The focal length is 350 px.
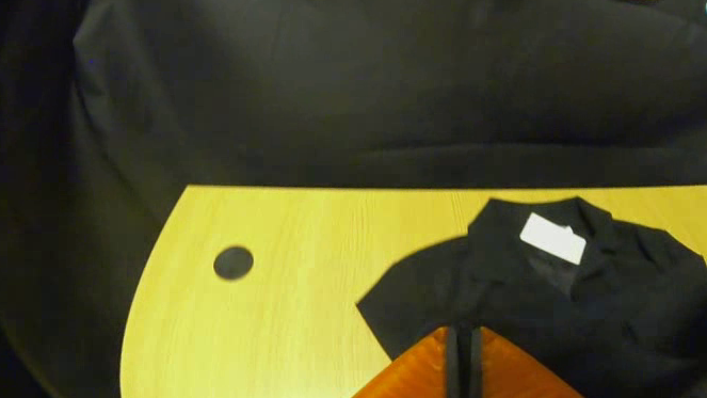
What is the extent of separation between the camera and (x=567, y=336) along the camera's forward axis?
0.253 metres

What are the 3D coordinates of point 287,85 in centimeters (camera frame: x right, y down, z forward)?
(-11.7, -19.8, 51.4)

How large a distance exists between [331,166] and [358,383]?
43.7cm

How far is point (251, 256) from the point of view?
421 millimetres

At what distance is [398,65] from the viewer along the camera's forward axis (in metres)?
0.467

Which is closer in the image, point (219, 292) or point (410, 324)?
point (410, 324)

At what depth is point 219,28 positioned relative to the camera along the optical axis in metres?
0.452

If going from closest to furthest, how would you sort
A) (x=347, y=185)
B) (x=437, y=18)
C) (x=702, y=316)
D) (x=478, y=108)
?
(x=702, y=316), (x=437, y=18), (x=478, y=108), (x=347, y=185)

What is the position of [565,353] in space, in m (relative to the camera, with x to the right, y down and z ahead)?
(0.182, 0.173, 0.241)

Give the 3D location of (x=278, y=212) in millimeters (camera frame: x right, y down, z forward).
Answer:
(-107, 23, 474)

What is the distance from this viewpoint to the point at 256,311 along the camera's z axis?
0.363 m

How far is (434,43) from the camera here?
433 mm

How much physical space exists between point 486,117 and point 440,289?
0.351 metres

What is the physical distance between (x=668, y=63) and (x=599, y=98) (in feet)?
0.548

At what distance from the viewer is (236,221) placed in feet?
1.543

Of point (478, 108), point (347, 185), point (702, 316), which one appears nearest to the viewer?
point (702, 316)

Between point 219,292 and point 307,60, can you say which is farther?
point 307,60

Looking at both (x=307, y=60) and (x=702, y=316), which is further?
(x=307, y=60)

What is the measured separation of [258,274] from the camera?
40.0 centimetres

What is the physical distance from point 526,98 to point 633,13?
0.261 metres

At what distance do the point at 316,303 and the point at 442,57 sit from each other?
412 millimetres

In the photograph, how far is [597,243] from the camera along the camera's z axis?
0.333m

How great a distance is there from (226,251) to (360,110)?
317mm
